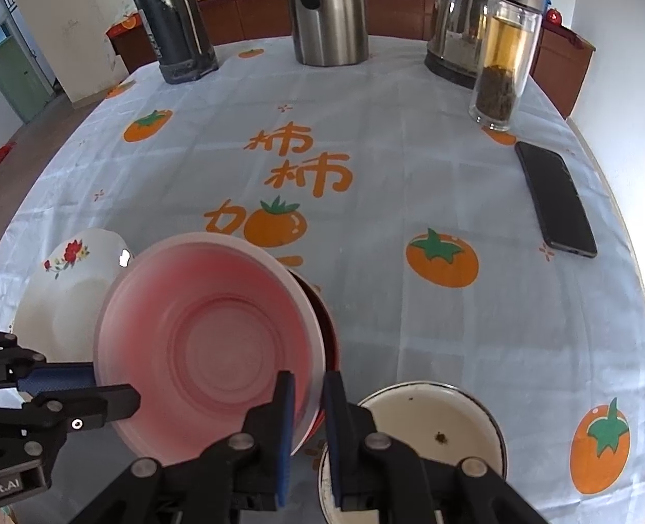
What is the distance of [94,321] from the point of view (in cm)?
22.4

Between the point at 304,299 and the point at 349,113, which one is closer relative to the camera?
the point at 304,299

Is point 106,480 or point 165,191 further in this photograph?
point 165,191

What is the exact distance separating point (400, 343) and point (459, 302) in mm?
60

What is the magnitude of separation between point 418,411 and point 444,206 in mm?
186

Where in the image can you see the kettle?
(456,23)

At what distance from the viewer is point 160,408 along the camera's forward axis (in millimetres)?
143

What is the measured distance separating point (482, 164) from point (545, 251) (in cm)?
12.1

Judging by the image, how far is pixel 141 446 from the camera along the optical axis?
0.113m

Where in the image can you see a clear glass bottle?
[504,54]

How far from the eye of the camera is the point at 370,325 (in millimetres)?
223

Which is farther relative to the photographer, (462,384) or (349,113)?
(349,113)

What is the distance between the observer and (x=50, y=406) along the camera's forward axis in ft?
0.255

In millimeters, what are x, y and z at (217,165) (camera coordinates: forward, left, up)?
(335, 117, 113)

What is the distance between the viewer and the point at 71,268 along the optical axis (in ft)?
0.800

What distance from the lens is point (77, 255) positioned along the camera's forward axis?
0.244 m

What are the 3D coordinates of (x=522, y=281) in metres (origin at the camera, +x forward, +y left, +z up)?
(0.234, -0.174, -0.012)

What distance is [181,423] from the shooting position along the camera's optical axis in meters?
0.142

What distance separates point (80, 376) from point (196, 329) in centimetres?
7.5
